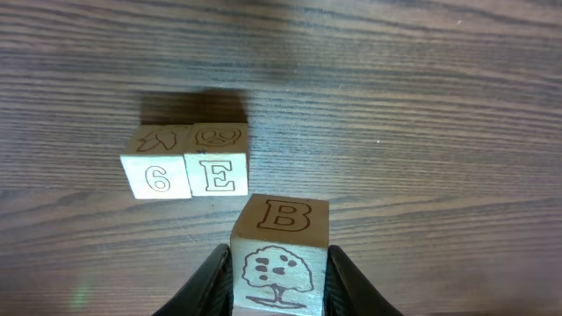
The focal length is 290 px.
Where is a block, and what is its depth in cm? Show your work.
Position in the image: (279, 236)
Opposite edges: (232, 250), (326, 259)
Apparent size = sqrt((326 - 232)^2 + (259 - 250)^2) = 94 px
Actual size: about 2.9 cm
Depth = focal length * actual size / apparent size = 290 * 2.9 / 94 = 8.9 cm
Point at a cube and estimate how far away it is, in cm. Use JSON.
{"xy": [215, 154], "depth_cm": 13.8}
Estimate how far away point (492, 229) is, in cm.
23.4
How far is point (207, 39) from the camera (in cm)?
13.4
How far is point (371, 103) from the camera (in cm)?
15.9
